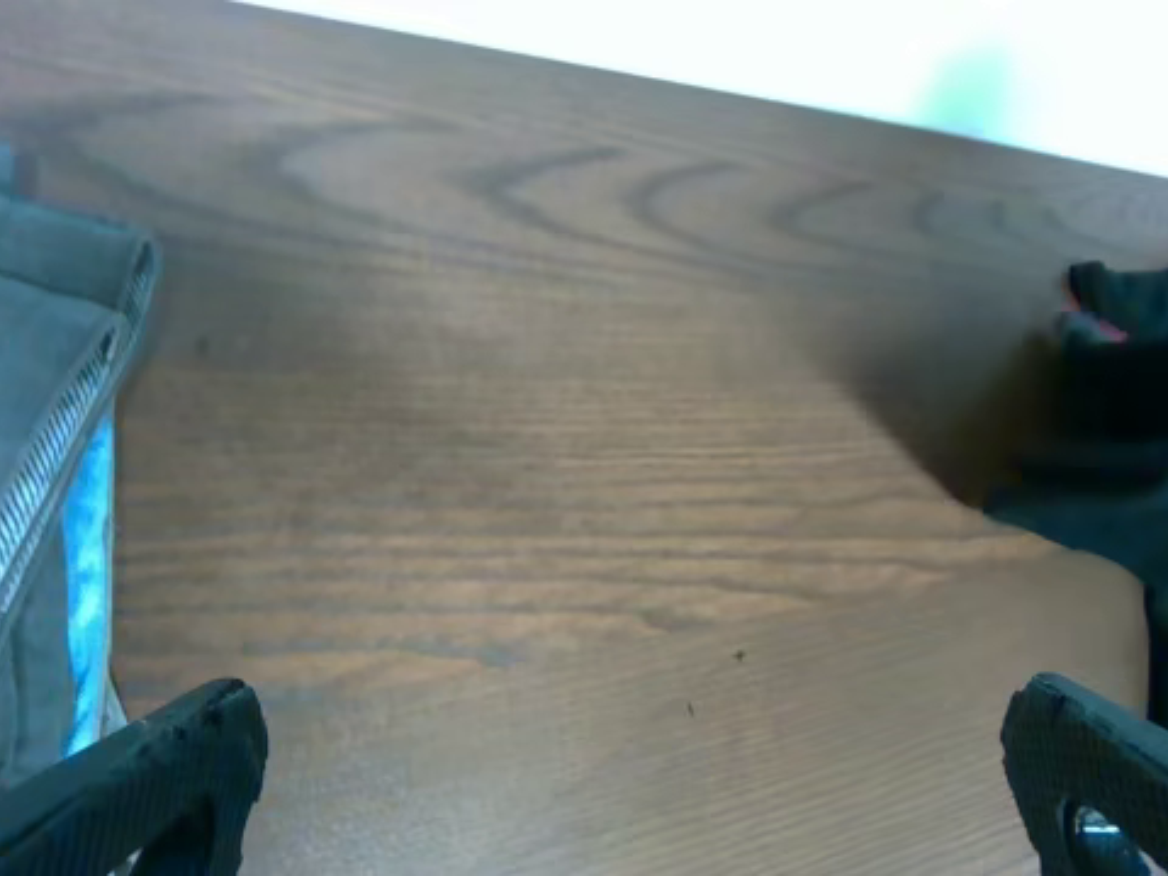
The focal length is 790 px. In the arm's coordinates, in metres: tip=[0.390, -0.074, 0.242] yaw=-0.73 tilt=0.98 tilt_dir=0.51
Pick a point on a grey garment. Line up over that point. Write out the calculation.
Grey garment: at (3, 283)
Going straight down, the gripper lands at: (346, 781)
Gap right in the picture ≈ -0.133 m
Gap up in the picture ≈ 0.137 m
Picture right, in the arm's axes = (cos(yaw), sin(yaw)) = (cos(-0.73), sin(-0.73)) = (0.745, -0.667)
Picture up, in the arm's axes = (-sin(yaw), cos(yaw)) = (0.667, 0.745)
Move = gap right × picture right + gap up × picture up = -0.133 × (0.745, -0.667) + 0.137 × (0.667, 0.745) = (-0.008, 0.191) m
New position = tip + move = (0.390, -0.074) + (-0.008, 0.191) = (0.382, 0.117) m
Length of the move = √((-0.008)² + 0.191²) = 0.191 m
Lined up to begin with (within 0.02 m)? 0.191 ≥ 0.02, so no
